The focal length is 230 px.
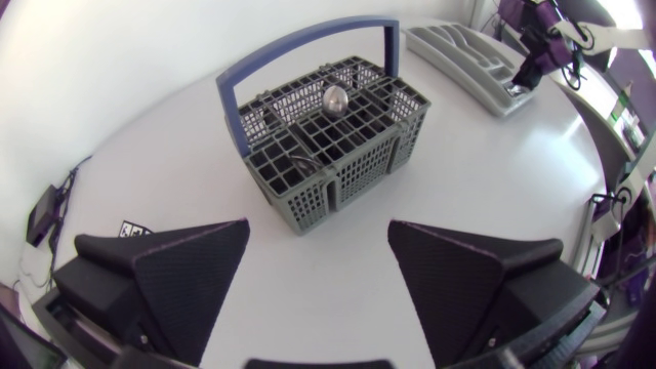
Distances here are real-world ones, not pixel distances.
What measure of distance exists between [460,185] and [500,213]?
0.316 feet

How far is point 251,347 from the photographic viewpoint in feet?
0.62

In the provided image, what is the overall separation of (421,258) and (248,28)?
71.7 centimetres

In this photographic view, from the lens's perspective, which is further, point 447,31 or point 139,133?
point 447,31

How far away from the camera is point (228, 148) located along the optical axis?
16.86 inches

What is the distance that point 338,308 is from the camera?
0.25 meters

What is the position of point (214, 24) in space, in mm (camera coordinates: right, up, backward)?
(-288, 398, -512)

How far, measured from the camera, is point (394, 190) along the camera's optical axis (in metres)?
0.35

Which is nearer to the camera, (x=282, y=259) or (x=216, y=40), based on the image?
(x=282, y=259)

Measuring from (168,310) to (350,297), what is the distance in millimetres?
269

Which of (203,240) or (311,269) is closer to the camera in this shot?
(203,240)

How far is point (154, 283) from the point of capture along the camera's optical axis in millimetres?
43

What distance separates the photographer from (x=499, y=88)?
413 millimetres

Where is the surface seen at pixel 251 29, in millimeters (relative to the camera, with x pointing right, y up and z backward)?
(-200, 413, -588)

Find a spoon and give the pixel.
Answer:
(335, 98)

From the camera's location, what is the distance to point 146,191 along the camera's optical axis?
0.39m

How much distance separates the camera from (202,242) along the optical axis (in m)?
0.07

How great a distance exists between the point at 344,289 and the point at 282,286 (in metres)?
0.08

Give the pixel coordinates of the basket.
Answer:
[333,149]
